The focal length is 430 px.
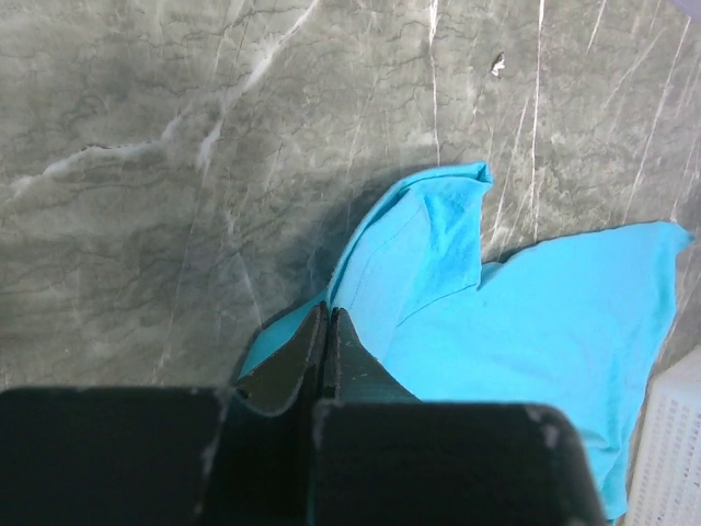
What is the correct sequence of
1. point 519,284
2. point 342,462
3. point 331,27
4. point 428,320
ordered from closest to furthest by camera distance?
point 342,462, point 331,27, point 428,320, point 519,284

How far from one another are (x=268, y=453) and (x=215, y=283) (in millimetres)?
152

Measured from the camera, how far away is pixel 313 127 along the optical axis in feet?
0.67

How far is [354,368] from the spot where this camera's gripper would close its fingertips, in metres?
0.06

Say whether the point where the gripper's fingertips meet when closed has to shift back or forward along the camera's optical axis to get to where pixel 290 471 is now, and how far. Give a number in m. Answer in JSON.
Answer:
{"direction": "back", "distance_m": 0.093}

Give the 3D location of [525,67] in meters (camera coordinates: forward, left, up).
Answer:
(0.281, -0.116, 0.131)

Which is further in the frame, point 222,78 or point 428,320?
point 428,320

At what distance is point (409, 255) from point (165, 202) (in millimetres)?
125

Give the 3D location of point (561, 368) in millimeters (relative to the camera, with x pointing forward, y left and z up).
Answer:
(396, -198, -96)

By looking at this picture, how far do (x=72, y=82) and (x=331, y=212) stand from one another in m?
0.12

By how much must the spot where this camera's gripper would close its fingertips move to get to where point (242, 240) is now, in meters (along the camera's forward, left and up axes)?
(0.046, 0.043, 0.029)

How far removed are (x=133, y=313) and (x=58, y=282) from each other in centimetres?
2.9

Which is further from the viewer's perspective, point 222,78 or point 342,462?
point 222,78

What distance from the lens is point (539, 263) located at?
0.33 metres

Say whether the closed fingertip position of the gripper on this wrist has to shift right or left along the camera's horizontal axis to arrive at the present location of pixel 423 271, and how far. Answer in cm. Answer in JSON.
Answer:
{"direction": "right", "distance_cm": 4.9}

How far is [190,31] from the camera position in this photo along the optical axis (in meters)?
0.16

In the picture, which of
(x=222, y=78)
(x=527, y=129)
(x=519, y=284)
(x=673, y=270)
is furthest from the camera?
(x=673, y=270)

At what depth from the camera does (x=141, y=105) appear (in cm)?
16.0

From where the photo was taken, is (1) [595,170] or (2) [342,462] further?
(1) [595,170]

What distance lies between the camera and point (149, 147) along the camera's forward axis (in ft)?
0.54

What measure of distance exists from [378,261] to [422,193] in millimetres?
47

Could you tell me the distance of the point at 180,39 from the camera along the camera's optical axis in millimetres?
163

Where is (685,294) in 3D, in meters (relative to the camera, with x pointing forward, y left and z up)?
(0.569, -0.451, -0.038)

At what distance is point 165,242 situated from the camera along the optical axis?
176 millimetres

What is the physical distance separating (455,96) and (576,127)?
141 millimetres

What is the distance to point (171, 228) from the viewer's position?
17.6cm

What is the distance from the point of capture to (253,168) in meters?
0.19
